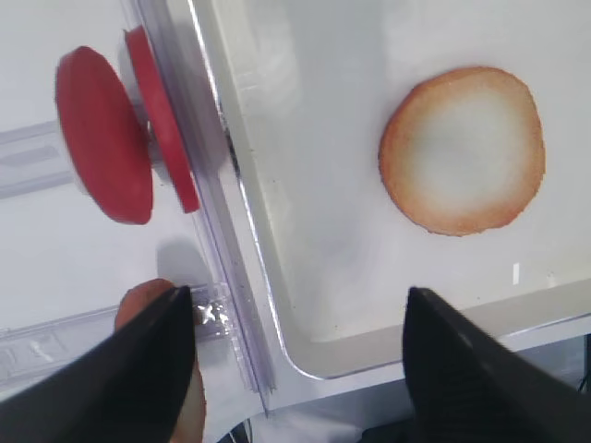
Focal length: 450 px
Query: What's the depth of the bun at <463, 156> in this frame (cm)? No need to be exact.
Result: The depth is 26cm.
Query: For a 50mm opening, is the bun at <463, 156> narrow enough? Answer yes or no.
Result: no
